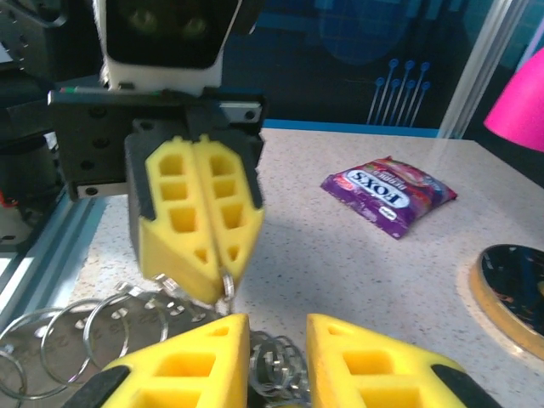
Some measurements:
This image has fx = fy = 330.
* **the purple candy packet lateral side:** Right
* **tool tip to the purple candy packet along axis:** 35 centimeters
